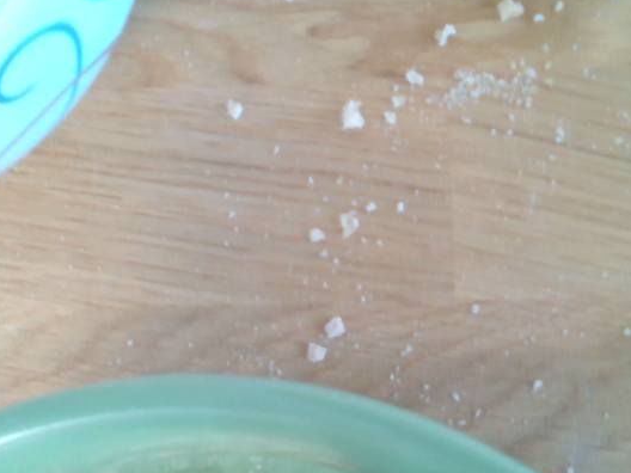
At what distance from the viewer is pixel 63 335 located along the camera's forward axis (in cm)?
17.2

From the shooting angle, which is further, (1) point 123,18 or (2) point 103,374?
(2) point 103,374

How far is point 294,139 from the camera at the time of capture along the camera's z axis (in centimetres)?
16.8

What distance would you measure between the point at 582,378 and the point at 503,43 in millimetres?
76

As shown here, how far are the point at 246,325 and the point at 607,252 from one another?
0.269 ft

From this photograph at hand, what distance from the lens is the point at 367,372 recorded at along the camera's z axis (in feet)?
0.539

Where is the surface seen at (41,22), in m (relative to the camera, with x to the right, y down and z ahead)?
(-0.041, -0.032, 0.109)

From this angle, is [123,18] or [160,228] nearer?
[123,18]

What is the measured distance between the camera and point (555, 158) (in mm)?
162

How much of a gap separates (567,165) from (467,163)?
0.071ft

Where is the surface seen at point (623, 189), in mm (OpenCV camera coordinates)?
(68, -10, 161)

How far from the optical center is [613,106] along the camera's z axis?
0.531ft

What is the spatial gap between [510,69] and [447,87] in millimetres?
15

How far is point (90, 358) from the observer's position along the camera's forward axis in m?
0.171

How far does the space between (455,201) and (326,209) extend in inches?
1.16

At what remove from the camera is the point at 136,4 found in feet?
0.569

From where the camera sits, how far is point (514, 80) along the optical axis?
16.4cm

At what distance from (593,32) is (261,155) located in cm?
8.0

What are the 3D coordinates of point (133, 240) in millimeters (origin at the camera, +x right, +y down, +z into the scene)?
(-43, 1, 171)

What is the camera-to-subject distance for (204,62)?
171 millimetres

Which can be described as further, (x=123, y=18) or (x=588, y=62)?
(x=588, y=62)
